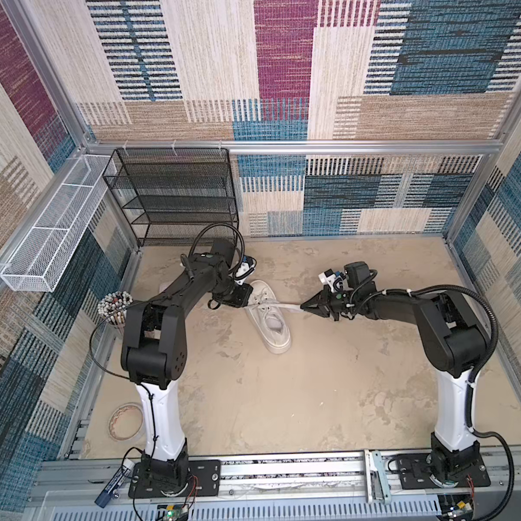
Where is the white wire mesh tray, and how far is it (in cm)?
(51, 242), 75.0 cm
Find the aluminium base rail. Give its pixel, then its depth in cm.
(349, 487), 74.0 cm
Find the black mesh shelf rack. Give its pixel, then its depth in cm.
(169, 197), 111.9 cm
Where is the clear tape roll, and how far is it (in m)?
(126, 418), 0.831 m
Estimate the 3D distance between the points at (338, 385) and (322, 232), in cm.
59.0
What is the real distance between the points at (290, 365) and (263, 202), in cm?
55.3
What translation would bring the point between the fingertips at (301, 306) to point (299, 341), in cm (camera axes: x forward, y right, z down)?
-0.1, -0.6, 10.2
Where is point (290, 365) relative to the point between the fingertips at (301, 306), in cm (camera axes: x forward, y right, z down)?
-4.1, -3.6, 16.2
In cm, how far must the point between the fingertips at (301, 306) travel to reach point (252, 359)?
20.8
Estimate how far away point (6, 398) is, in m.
0.682
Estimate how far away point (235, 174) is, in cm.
105.9
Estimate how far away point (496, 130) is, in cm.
94.8
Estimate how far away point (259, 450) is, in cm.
78.9
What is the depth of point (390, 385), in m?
0.882
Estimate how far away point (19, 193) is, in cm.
72.4
